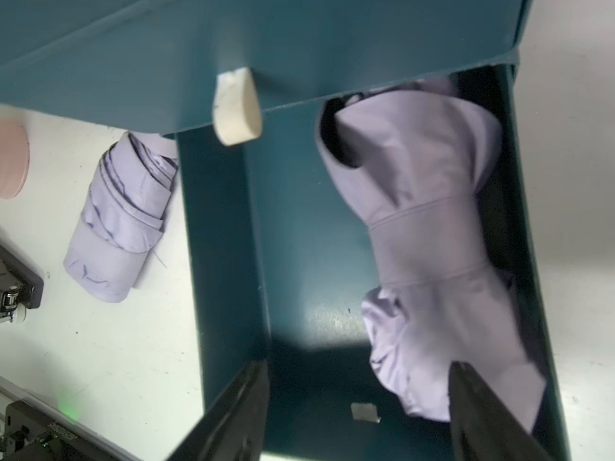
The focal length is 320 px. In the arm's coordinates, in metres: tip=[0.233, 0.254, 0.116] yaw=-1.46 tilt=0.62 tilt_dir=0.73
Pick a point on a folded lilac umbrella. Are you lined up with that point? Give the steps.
Folded lilac umbrella: at (429, 236)
Where the gripper would land if lowered vertically: (392, 328)
Error right in the image ≈ 0.015 m
Error up in the image ≈ 0.038 m
Image right, in the arm's axes = (cos(yaw), sin(yaw)) = (cos(-1.46), sin(-1.46)) = (0.111, -0.994)
Image up, in the arm's axes = (-sin(yaw), cos(yaw)) = (0.994, 0.111)
Move = error right × image right + error up × image up = 0.015 × (0.111, -0.994) + 0.038 × (0.994, 0.111) = (0.039, -0.011) m
Goal = tip + move = (0.233, 0.254) + (0.039, -0.011) = (0.272, 0.243) m
Distance to move = √(0.039² + (-0.011)²) = 0.041 m
Lined up (within 0.02 m)? 0.041 ≥ 0.02, so no
